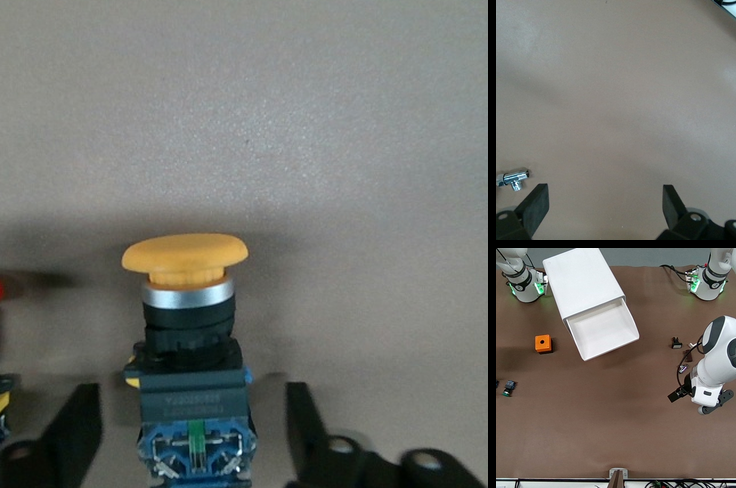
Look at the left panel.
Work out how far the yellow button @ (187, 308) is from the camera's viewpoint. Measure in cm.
Maybe 14.2 cm.

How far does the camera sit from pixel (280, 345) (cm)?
About 17.0 cm from the camera.

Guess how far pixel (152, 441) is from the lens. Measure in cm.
It's about 14.1 cm away.

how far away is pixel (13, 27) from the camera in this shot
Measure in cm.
14.8 cm or so.

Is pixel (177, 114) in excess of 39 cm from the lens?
no

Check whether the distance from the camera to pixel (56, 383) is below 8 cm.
no

